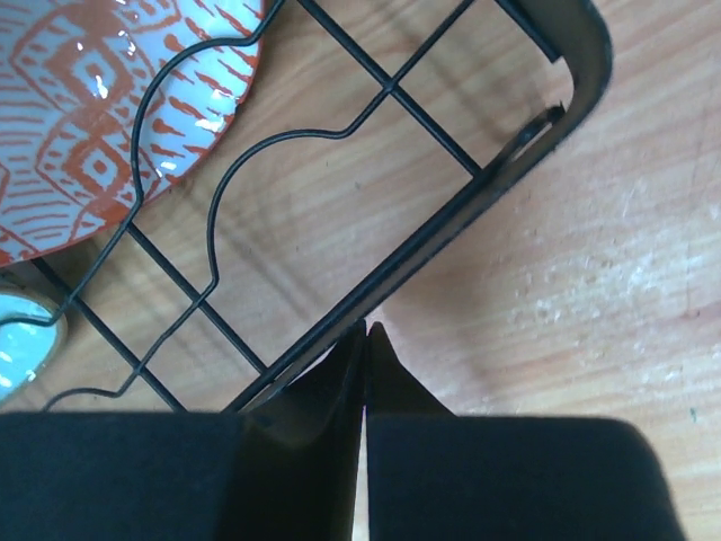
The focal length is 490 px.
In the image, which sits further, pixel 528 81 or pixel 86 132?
pixel 86 132

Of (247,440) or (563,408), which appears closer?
(247,440)

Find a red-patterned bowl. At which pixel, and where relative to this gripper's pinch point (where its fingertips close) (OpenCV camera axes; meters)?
(37,113), offset (-0.103, -0.068, 0.006)

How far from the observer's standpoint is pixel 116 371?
0.692 feet

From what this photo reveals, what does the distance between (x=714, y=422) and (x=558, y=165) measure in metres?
0.09

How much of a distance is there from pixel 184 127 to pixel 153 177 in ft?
0.07

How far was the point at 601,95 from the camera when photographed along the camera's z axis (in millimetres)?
129

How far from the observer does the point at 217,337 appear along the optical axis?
190mm

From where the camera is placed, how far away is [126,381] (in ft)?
0.69

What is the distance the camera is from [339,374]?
10.2cm

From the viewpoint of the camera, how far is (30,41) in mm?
148

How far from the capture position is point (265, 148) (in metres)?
0.16

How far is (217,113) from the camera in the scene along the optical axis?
0.16 meters

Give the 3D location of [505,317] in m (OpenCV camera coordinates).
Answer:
(0.047, 0.015, 0.153)

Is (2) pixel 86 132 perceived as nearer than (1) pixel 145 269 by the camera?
Yes

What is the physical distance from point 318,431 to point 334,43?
121 millimetres

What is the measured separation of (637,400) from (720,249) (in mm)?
52

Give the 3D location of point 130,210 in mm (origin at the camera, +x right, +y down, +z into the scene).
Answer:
(-80, -21, 172)
